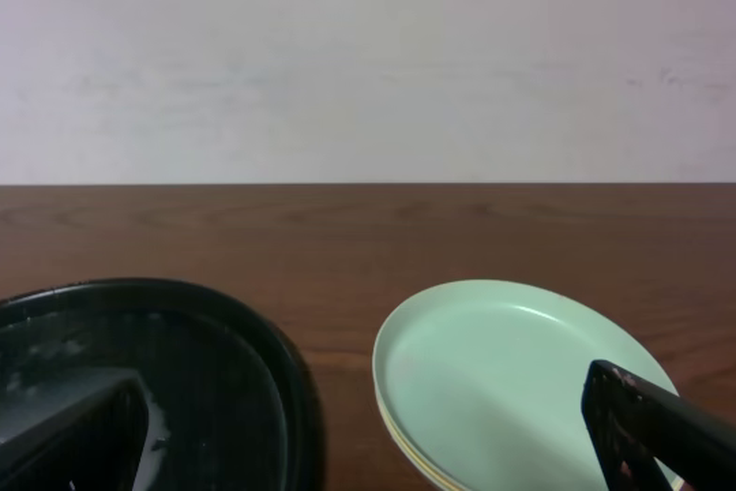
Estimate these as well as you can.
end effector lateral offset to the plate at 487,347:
Right 10 centimetres.
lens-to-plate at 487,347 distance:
33 centimetres.
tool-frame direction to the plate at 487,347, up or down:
Down.
